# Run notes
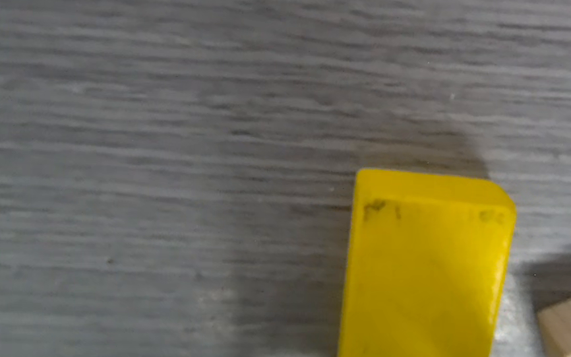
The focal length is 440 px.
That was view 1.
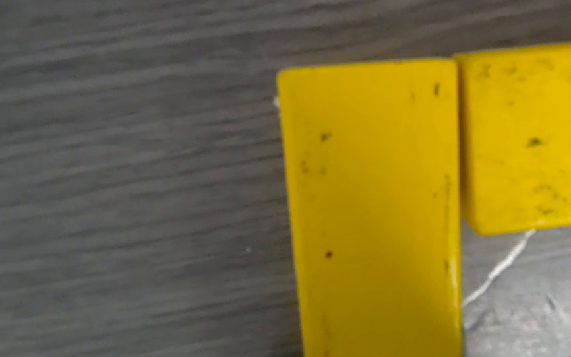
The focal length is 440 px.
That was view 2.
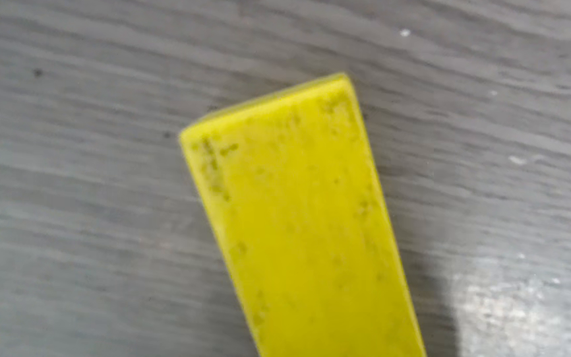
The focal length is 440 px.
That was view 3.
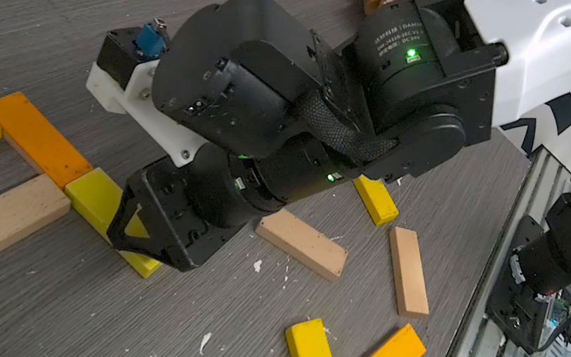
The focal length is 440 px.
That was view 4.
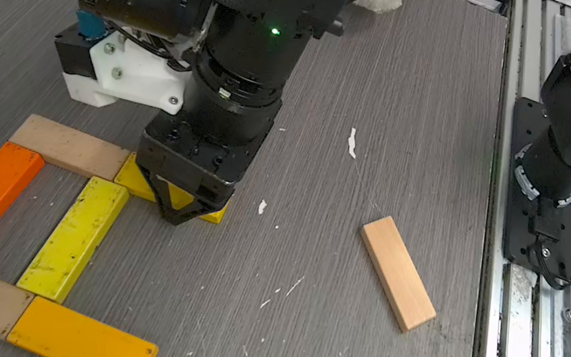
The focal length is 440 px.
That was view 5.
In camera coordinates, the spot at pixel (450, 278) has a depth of 39 cm.
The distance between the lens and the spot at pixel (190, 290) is 37 cm.
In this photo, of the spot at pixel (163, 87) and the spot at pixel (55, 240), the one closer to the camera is the spot at pixel (163, 87).
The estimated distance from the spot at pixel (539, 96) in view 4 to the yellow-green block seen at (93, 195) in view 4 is 33 cm.
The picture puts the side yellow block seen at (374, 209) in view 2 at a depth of 7 cm.
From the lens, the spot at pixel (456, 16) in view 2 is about 7 cm away.
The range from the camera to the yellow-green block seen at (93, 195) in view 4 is 37 cm.
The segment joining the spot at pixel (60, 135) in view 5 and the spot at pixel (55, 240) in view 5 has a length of 9 cm.
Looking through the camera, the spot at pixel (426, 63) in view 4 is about 21 cm away.
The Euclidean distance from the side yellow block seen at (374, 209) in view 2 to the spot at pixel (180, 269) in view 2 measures 5 cm.
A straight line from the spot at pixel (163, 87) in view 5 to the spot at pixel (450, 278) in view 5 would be 28 cm long.
